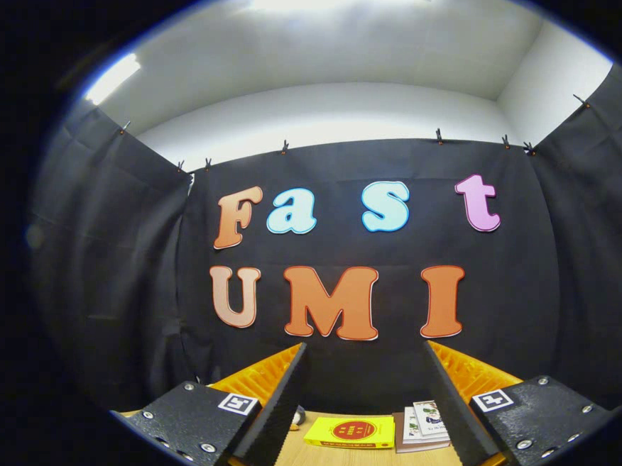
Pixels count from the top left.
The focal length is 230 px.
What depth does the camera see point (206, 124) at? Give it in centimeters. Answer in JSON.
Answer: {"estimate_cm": 287.4}
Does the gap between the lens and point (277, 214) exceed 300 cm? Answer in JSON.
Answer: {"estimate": false}
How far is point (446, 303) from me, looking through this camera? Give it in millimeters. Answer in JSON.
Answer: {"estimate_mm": 694}
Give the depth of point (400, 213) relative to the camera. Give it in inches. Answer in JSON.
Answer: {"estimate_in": 34.3}
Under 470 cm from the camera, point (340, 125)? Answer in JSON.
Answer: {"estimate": true}
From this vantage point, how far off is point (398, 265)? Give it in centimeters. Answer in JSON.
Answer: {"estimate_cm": 80.3}
